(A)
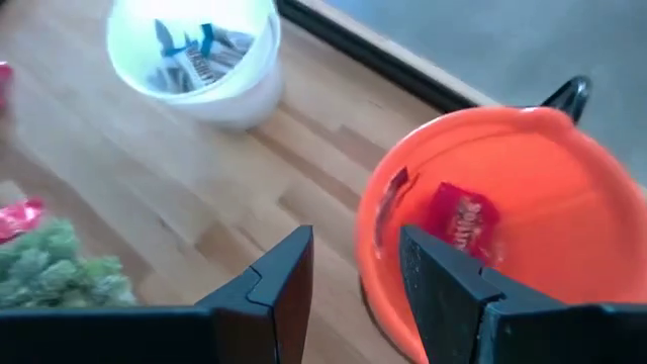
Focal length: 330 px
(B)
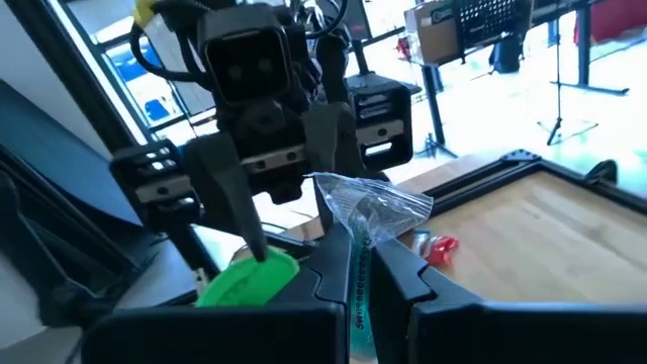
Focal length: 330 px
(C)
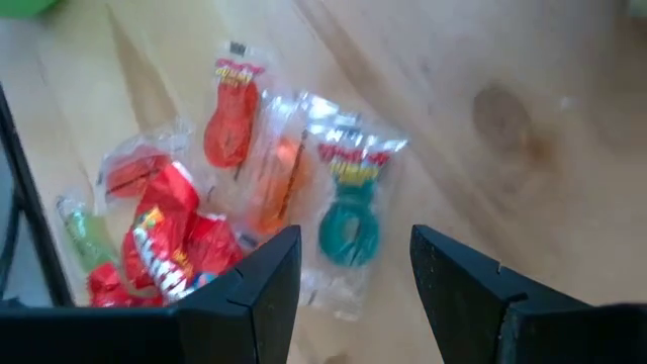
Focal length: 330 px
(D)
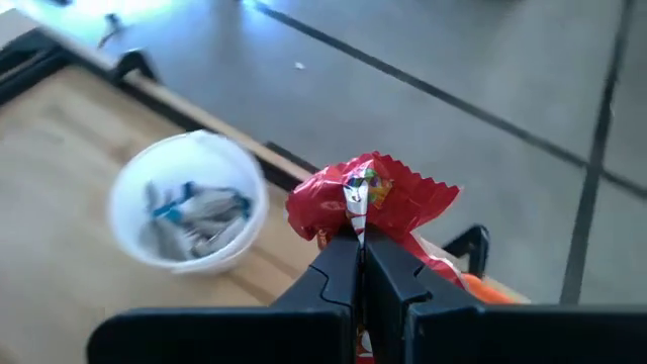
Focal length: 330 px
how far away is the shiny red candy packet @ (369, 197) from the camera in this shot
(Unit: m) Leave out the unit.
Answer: 0.108
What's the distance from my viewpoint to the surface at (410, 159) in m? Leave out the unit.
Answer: 1.586
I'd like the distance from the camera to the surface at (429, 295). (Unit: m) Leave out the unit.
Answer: 0.061
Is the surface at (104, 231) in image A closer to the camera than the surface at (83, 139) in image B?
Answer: yes
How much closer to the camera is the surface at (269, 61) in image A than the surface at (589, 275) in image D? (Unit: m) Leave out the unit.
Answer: 1.108
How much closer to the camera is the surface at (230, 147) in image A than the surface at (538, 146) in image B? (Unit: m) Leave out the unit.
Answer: 2.011
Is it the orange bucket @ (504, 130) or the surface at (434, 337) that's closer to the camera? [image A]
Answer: surface at (434, 337)
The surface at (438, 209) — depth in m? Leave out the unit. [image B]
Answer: 0.700
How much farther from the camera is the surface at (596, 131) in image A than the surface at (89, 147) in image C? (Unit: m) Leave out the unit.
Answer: 0.965
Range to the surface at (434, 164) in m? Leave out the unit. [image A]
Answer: 0.256
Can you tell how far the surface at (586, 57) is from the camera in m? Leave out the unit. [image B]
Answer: 2.833
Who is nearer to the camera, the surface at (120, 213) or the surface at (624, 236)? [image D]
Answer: surface at (120, 213)
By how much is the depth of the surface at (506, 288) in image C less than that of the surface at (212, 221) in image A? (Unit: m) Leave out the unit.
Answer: 0.292
